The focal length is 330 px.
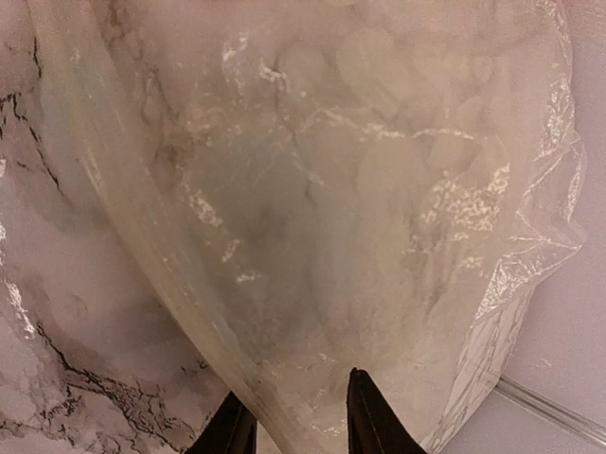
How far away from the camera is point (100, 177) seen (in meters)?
0.07

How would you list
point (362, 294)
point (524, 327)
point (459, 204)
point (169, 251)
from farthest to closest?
point (524, 327)
point (459, 204)
point (362, 294)
point (169, 251)

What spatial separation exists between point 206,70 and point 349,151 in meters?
0.06

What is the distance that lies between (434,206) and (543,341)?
62.8 cm

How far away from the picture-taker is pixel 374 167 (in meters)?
0.13

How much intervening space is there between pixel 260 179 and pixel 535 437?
0.79 metres

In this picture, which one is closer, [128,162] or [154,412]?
[128,162]

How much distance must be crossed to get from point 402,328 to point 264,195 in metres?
0.13

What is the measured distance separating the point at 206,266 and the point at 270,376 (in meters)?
0.06

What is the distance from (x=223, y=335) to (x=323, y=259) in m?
0.05

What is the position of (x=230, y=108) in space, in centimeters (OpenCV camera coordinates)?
(-1.9, -3.4, 9.1)

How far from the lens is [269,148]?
102mm

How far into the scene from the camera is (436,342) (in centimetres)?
22.4

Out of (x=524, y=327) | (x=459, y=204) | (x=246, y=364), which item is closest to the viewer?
(x=246, y=364)

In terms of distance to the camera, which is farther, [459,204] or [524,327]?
[524,327]

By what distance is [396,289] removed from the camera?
169 millimetres

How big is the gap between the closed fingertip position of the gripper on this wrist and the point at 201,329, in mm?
38

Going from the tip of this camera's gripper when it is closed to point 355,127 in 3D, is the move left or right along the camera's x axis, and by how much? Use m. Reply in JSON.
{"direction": "right", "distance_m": 0.022}

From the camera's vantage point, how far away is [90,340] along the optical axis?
0.08 metres

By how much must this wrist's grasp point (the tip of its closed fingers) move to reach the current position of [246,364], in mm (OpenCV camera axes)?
(-20, 3, 26)

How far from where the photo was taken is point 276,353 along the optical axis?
0.13m

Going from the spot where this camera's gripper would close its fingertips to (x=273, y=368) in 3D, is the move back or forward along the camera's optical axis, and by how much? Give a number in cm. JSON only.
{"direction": "forward", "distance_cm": 3.5}

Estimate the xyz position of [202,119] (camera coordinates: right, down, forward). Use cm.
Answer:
(-2.6, -3.0, 8.7)

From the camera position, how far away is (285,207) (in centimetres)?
11.2

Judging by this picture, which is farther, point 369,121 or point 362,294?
point 362,294

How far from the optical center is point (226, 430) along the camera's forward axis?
66mm

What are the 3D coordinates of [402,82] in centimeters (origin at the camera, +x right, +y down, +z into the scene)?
(4.8, -6.4, 13.2)
